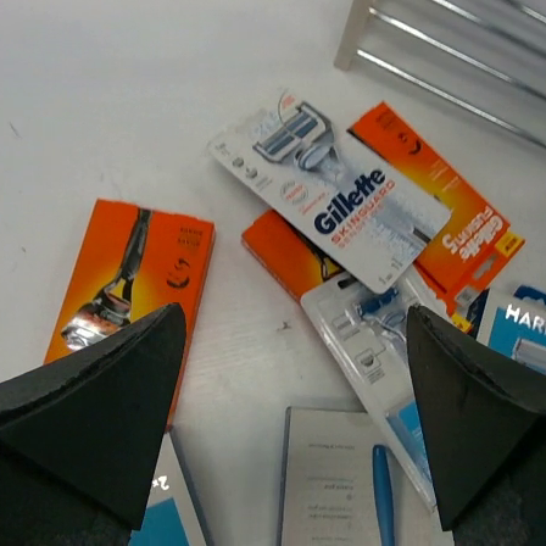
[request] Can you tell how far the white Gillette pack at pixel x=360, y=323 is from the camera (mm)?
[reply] 394 mm
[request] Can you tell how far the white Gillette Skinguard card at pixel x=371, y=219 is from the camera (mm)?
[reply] 402 mm
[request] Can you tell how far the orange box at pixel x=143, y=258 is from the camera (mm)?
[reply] 390 mm
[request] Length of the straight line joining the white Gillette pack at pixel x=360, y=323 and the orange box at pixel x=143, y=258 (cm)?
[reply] 18.5 cm
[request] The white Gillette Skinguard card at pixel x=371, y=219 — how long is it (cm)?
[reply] 19.5 cm
